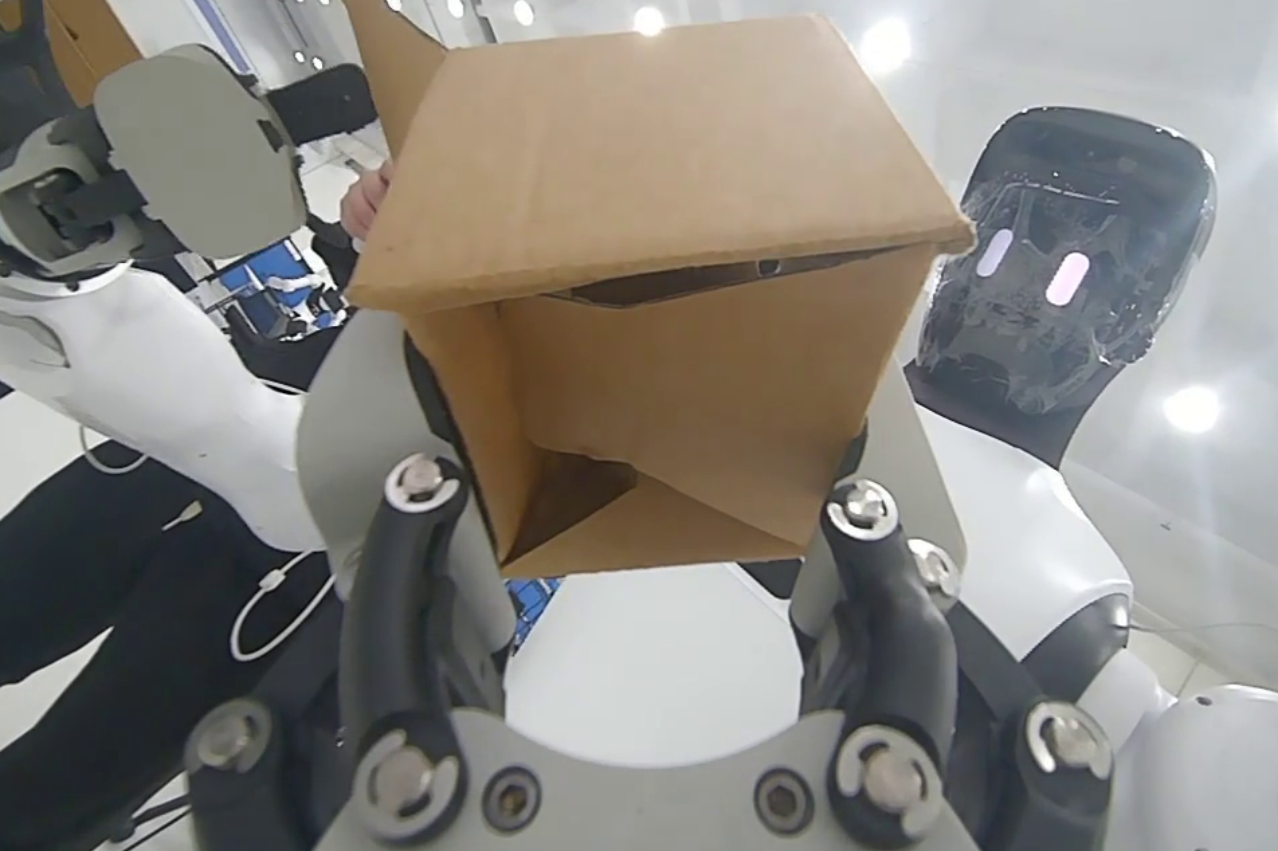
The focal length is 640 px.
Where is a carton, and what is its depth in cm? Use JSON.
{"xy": [651, 196], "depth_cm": 8.4}
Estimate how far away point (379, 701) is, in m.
0.06
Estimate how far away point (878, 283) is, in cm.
9.1
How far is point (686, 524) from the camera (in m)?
0.13
